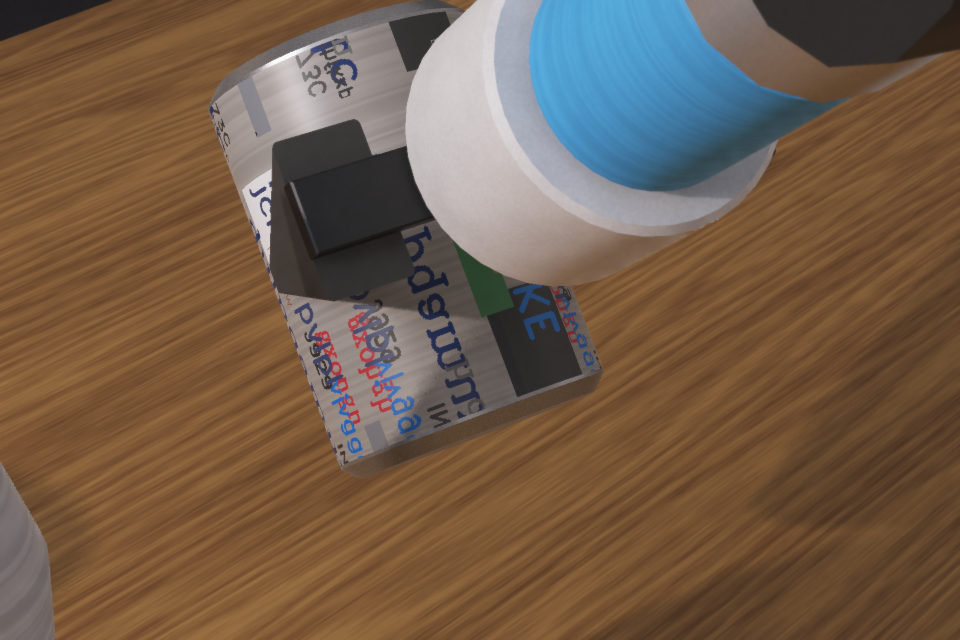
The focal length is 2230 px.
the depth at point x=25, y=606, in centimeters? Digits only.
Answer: 45.5
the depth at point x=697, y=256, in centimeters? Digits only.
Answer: 87.1
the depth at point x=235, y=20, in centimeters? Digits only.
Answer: 105.0
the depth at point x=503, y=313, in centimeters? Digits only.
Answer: 55.8
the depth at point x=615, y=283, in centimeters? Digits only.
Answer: 85.1
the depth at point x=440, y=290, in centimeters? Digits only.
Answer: 55.5
